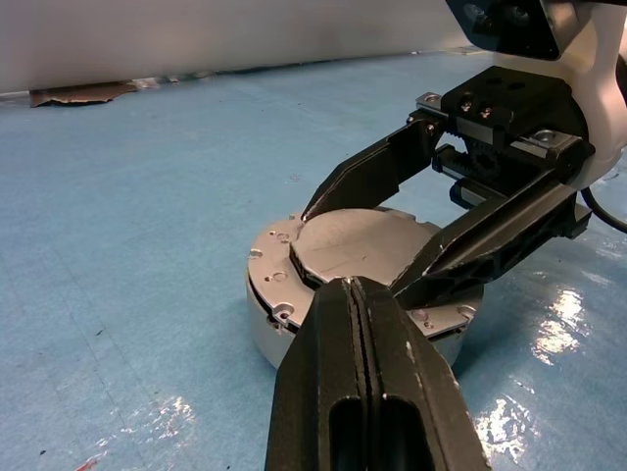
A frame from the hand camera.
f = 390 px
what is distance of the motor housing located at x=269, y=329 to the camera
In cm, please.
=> 13.9 centimetres from the camera.
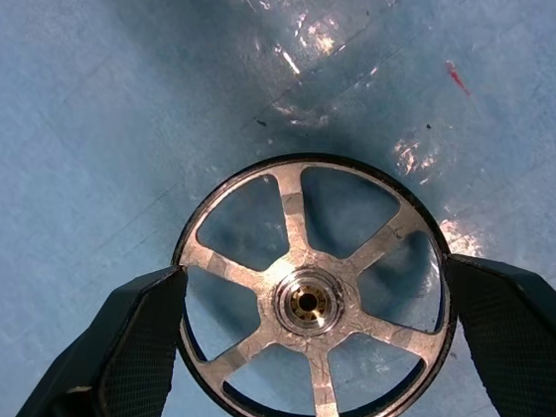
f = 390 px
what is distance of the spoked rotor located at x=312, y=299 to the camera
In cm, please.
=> 10.6 centimetres from the camera.
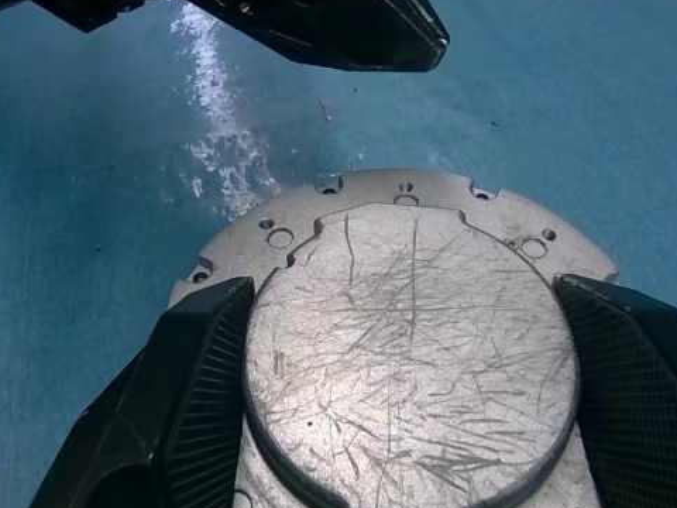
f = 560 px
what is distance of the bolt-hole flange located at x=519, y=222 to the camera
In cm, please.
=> 11.5 centimetres from the camera.
